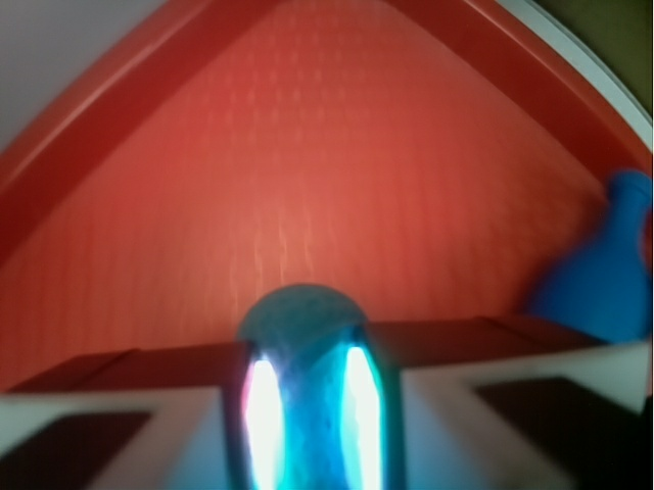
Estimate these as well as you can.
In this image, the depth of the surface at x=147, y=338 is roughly 110 mm.
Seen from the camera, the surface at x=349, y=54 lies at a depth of 126 mm.
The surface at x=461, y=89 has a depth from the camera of 126 mm.
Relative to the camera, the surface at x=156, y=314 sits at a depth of 111 mm.
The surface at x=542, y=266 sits 119 mm from the camera.
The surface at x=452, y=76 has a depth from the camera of 127 mm.
